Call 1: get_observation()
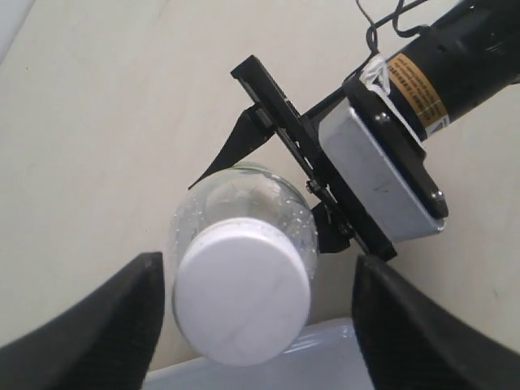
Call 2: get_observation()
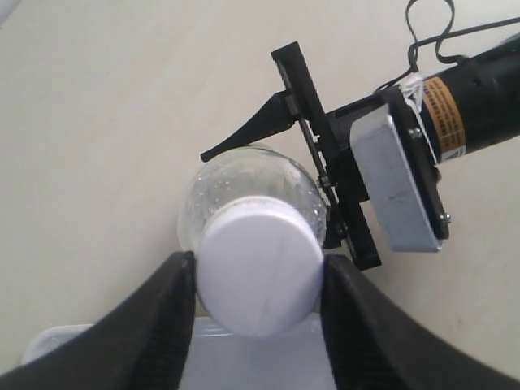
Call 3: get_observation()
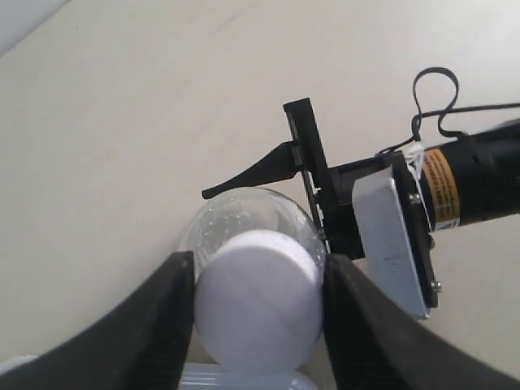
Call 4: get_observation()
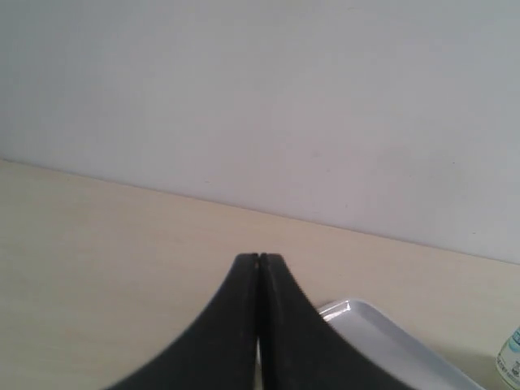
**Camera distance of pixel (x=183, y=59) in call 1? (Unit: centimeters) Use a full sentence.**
Along the camera's viewing axis, pixel (x=183, y=59) in call 1 is 36.5 centimeters out.

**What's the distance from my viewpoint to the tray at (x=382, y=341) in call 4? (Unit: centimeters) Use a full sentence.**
The depth of the tray at (x=382, y=341) in call 4 is 47.0 centimeters.

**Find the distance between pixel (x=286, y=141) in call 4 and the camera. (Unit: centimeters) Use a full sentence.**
Pixel (x=286, y=141) in call 4 lies at roughly 65.6 centimeters from the camera.

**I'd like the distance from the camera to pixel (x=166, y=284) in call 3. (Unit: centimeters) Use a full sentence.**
Looking through the camera, pixel (x=166, y=284) in call 3 is about 9.3 centimeters away.

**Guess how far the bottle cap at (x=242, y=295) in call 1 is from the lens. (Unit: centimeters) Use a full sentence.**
The estimated depth of the bottle cap at (x=242, y=295) in call 1 from the camera is 10.6 centimeters.

